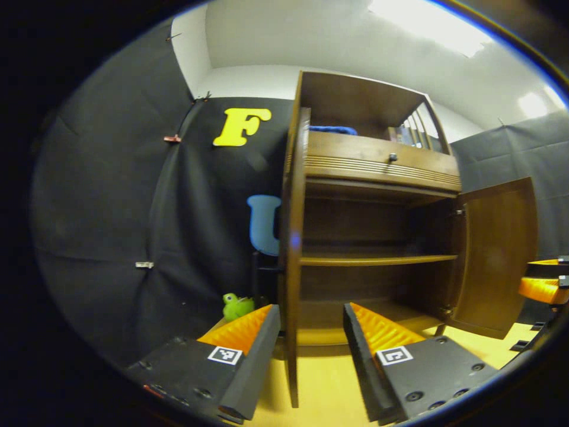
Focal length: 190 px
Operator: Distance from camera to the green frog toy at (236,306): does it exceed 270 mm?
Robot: Yes
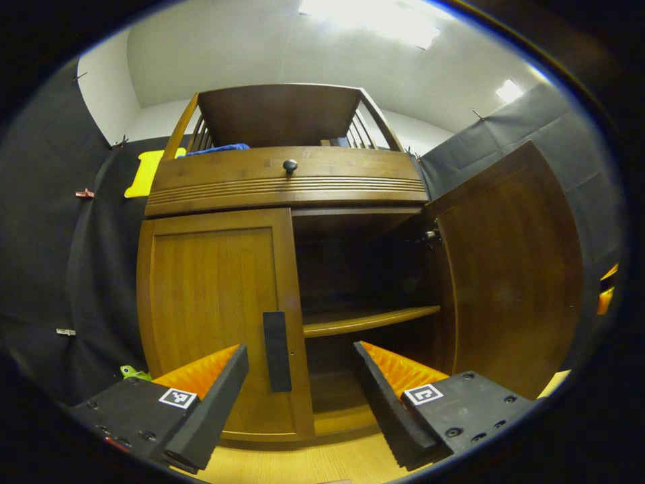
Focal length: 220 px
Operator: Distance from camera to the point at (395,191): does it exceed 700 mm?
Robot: No
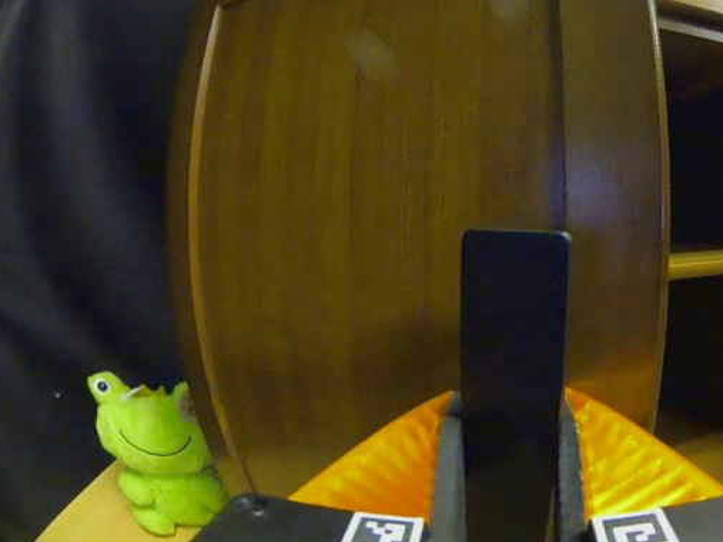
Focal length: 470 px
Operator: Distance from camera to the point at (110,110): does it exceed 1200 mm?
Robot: No
